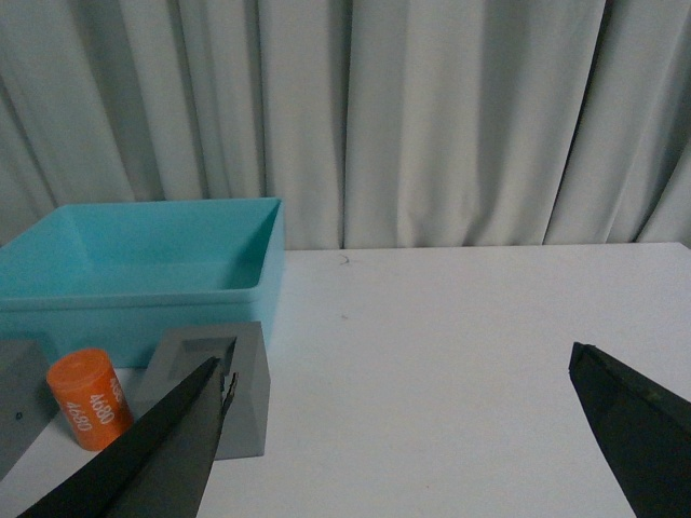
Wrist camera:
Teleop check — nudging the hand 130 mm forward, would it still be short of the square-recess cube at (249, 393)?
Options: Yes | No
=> Yes
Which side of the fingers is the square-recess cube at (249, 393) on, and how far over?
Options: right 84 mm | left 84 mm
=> left 84 mm
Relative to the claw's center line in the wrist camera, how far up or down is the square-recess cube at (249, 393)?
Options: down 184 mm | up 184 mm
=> down 184 mm
